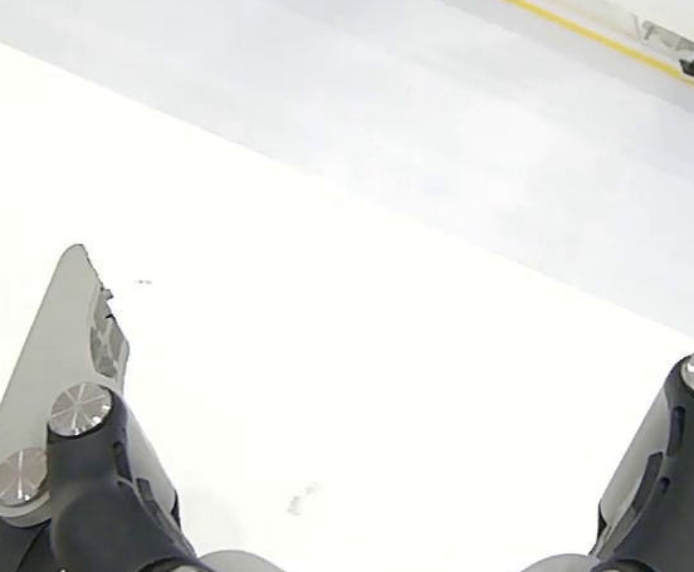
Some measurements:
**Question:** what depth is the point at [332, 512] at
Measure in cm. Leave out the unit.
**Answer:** 34.3

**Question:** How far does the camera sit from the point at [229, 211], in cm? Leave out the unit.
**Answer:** 45.2

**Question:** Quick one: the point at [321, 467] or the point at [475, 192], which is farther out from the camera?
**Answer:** point at [475, 192]

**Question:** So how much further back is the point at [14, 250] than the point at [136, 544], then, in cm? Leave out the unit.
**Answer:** 31.6

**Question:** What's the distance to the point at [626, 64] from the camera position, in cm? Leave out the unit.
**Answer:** 227.1

